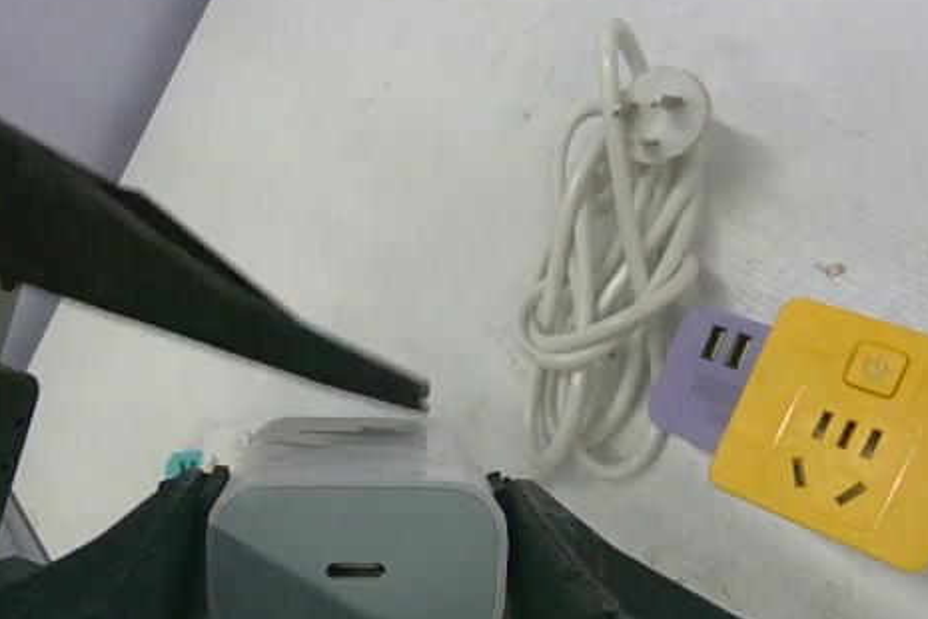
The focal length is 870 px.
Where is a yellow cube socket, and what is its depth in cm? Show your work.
Position in the image: (869, 420)
Edge pixels: (820, 532), (909, 329)
Apparent span = √((909 - 820)² + (532 - 329)²) = 222 px
Real span ≈ 5.8 cm
Depth = focal length · real span / apparent span = 870 · 5.8 / 222 = 22.7 cm
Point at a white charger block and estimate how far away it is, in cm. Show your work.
Position in the image: (358, 526)
Edge pixels: (208, 539), (505, 539)
Apparent span = 505 - 208 = 297 px
Real span ≈ 4.0 cm
Depth = focal length · real span / apparent span = 870 · 4.0 / 297 = 11.7 cm
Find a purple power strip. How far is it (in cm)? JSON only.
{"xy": [699, 386], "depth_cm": 31.6}
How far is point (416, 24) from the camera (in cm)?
47.1
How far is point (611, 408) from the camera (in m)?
0.36
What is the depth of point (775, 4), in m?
0.35
